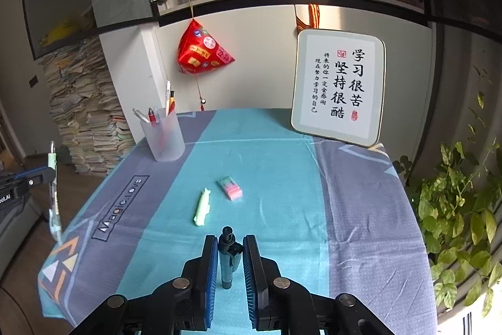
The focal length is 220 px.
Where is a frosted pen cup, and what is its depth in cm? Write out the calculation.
Position in the image: (163, 139)
Edge pixels: (147, 142), (181, 130)
Size in pixels = √((181 - 147)² + (142 - 130)²) = 36 px
Real size ≈ 7.2 cm
Distance from the camera = focal length · real size / size in pixels = 220 · 7.2 / 36 = 44.0 cm
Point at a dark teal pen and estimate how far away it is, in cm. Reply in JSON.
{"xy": [228, 255], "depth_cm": 12.0}
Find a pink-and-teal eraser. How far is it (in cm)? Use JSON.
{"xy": [230, 188], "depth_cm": 32.7}
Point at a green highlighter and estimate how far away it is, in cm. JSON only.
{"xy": [202, 207], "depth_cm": 30.4}
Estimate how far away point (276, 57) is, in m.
0.628
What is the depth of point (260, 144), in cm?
42.4
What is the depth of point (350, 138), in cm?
37.8
